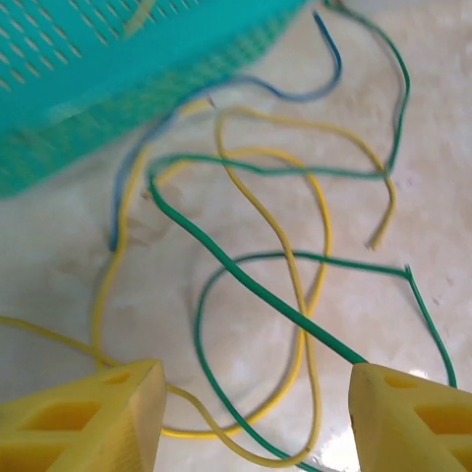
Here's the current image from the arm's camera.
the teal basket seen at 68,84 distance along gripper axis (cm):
5.0
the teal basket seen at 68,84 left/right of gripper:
left
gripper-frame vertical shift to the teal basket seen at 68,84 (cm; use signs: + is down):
-6.4
